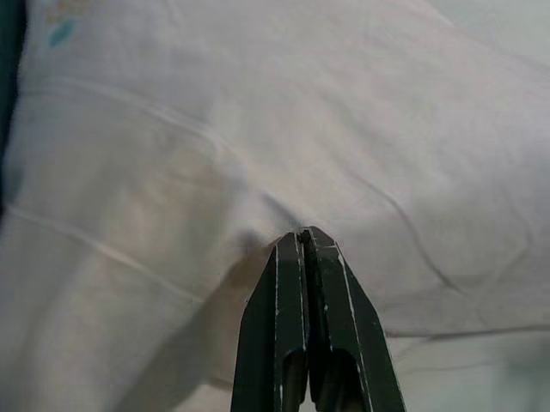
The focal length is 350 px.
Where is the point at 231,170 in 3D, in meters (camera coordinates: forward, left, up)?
(0.115, 0.016, 0.012)

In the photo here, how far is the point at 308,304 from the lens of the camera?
7.7 cm

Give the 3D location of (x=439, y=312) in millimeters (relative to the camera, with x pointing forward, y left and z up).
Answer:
(149, -68, -45)

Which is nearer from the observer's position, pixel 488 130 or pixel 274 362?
pixel 274 362

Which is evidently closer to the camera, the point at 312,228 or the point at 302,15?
the point at 312,228

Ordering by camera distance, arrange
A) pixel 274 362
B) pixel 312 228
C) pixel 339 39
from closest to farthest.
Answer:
pixel 274 362
pixel 312 228
pixel 339 39

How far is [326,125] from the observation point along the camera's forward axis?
0.412 ft

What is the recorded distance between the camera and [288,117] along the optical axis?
123 millimetres

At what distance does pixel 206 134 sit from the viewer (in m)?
0.12

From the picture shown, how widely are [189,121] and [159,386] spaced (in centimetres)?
8.7

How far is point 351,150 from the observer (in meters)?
0.13

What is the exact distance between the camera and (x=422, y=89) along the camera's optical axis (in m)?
0.14

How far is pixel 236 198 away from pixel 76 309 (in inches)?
2.23

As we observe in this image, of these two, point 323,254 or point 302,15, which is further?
point 302,15

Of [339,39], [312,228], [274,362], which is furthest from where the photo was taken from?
[339,39]

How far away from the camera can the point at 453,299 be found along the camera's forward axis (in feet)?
0.48

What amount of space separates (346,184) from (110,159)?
8.3cm

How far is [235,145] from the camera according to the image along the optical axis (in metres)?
0.12

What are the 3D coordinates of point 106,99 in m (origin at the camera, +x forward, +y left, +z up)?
(0.136, 0.068, 0.042)

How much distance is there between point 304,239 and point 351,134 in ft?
0.15

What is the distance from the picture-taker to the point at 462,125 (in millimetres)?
136

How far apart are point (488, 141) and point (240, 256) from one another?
0.345ft

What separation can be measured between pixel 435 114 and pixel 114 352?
13.9cm
